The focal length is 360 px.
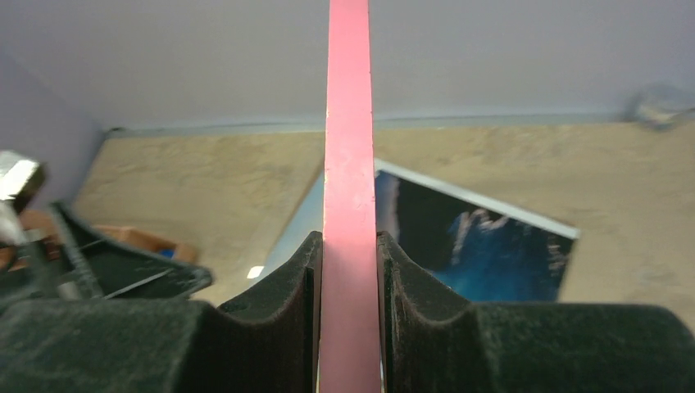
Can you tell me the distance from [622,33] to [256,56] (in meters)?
0.524

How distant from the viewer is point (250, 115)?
694mm

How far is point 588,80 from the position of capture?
0.546 m

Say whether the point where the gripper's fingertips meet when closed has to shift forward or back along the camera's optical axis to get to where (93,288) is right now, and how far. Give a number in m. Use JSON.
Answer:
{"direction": "forward", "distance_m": 0.082}

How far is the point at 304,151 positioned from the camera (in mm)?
652

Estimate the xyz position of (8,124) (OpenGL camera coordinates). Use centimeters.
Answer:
(-61.1, 13.7, -62.2)

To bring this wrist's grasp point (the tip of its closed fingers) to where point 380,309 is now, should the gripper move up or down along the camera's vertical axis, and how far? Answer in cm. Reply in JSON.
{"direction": "down", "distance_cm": 2.1}

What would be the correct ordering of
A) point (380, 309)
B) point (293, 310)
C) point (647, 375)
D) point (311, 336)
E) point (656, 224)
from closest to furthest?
1. point (647, 375)
2. point (293, 310)
3. point (311, 336)
4. point (380, 309)
5. point (656, 224)

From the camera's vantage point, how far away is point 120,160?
726 mm

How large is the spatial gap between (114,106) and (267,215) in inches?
16.58

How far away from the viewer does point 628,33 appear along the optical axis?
474 millimetres

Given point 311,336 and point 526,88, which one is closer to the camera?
point 311,336

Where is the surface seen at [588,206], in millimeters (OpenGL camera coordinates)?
(342, -6, -517)

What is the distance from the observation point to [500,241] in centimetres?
51.0

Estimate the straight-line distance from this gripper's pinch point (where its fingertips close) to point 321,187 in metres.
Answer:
0.479

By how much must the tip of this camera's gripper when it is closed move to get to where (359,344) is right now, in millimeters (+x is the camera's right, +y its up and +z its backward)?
(3, -32, 32)

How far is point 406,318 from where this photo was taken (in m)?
0.069

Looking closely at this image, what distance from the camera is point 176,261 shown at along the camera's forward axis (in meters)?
0.279

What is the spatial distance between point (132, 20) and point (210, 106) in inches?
7.36

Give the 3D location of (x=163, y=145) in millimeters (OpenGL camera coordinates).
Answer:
(-391, 117, -724)

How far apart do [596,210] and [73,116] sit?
0.983 m

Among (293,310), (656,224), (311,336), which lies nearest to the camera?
(293,310)

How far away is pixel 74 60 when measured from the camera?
0.616 m

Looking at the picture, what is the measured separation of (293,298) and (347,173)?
0.070 metres

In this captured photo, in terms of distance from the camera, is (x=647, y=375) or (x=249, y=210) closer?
(x=647, y=375)

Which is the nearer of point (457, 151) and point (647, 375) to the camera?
point (647, 375)

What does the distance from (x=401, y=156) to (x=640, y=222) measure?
0.359 m
